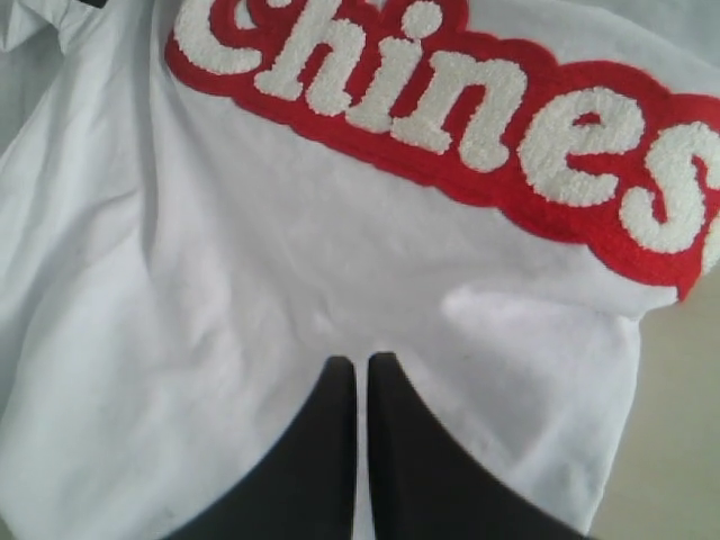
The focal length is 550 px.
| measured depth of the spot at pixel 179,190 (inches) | 11.4 |
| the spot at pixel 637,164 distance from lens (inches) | 8.3 |
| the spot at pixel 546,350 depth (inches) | 8.7 |
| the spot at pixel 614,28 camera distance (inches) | 9.1 |
